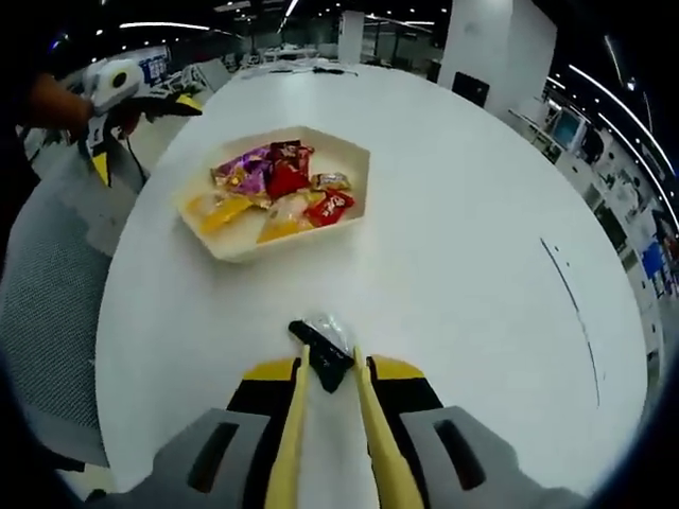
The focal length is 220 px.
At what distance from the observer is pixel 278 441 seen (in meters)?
0.048

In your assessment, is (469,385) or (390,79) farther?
(390,79)

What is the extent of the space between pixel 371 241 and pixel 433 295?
73 mm

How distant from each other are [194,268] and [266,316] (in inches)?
3.38

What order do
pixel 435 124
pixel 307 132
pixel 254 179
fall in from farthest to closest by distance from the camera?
pixel 435 124 → pixel 307 132 → pixel 254 179

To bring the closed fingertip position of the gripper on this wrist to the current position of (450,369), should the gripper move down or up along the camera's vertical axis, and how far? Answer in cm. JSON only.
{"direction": "down", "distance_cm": 2.7}

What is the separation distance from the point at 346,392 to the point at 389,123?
447mm

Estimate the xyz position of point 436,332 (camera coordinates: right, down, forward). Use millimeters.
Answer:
(78, 56, 155)

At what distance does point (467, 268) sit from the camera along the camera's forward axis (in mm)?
191

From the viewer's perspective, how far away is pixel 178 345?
13.5 centimetres

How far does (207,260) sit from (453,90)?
282.3 centimetres

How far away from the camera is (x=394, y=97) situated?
534mm

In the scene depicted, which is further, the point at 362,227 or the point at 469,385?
the point at 362,227

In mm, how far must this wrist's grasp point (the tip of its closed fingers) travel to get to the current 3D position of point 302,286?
67

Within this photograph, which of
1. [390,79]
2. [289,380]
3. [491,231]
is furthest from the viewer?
[390,79]

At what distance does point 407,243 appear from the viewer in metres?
0.202

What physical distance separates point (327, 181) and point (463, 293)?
0.172m

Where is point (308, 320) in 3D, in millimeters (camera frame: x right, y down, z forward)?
(-19, 43, 155)

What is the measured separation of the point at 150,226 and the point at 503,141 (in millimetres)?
831

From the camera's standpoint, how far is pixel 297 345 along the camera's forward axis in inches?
5.77

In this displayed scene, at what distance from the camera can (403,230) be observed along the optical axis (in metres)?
0.211

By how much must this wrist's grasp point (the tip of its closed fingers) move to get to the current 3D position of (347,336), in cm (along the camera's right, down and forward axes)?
(-0.3, -0.1, 2.4)

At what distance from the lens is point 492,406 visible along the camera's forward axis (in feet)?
0.382

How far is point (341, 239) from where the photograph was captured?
200mm

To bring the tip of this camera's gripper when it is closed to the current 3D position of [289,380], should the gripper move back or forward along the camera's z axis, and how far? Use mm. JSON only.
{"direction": "back", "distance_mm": 48}

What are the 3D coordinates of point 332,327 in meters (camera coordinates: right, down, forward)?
(-0.002, 0.047, 0.151)

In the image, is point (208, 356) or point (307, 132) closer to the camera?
point (208, 356)
